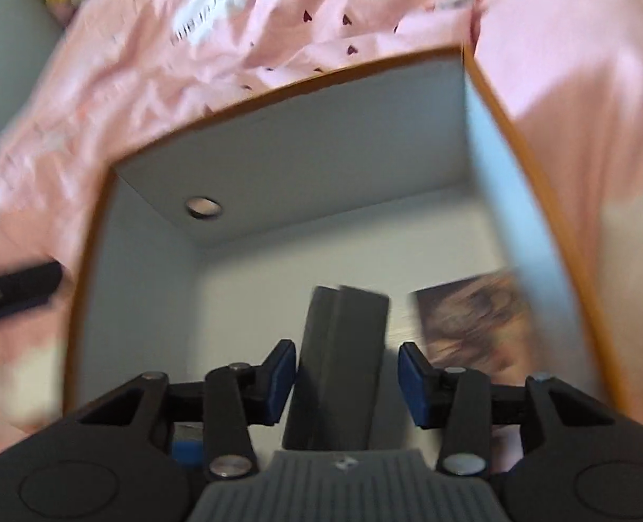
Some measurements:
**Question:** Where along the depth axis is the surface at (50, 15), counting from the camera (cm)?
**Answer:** 135.8

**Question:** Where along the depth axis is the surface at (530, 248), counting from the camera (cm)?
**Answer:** 15.3

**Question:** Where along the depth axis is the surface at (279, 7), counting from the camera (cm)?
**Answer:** 39.1

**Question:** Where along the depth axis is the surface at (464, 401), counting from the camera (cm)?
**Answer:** 8.0

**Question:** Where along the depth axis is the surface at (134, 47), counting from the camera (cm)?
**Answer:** 52.4

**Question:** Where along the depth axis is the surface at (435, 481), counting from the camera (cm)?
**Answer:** 5.0

